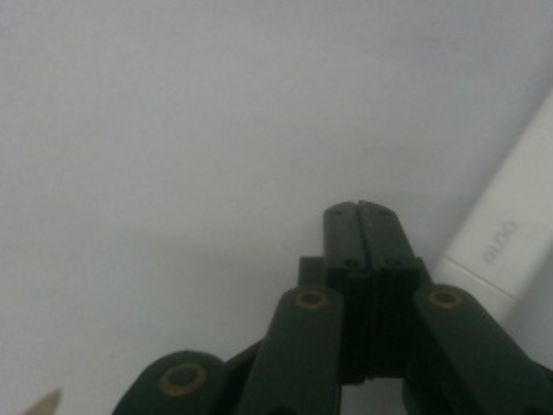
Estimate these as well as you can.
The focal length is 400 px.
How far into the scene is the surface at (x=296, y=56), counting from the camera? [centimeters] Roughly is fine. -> Approx. 13 centimeters
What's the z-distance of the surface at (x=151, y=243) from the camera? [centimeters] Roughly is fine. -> Approx. 14 centimeters
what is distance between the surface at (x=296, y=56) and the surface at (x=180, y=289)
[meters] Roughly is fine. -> Approx. 0.08 meters
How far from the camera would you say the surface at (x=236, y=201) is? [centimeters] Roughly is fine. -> Approx. 13 centimeters
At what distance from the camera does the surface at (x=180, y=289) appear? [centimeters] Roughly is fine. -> Approx. 13 centimeters
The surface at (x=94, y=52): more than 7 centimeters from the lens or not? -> Yes
